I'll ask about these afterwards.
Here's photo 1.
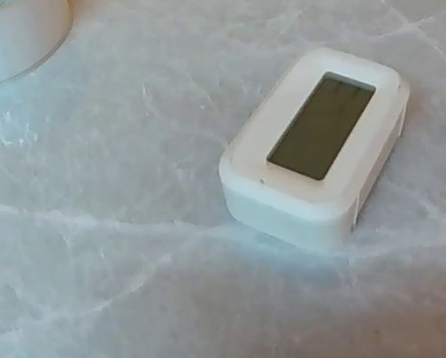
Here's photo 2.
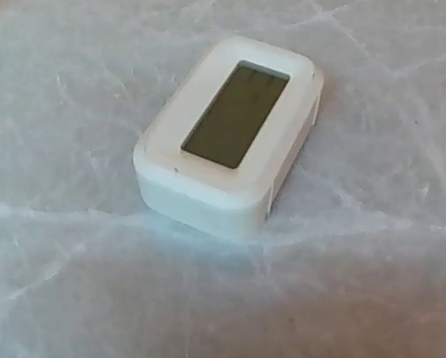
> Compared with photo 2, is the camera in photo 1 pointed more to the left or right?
left
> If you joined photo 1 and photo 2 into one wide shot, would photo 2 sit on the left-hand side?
no
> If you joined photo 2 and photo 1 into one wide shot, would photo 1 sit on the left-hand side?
yes
